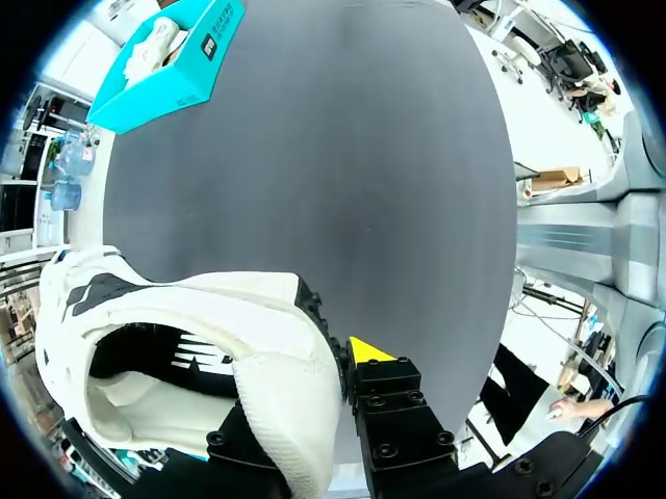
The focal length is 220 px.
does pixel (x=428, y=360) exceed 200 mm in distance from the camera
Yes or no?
yes
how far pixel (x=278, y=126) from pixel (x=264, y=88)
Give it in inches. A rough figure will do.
about 4 in
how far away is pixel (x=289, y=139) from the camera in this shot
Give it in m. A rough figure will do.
about 0.33 m
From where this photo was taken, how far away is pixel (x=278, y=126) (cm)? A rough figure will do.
about 32 cm
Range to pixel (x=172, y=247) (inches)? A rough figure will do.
about 13 in
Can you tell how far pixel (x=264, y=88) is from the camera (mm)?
about 310 mm
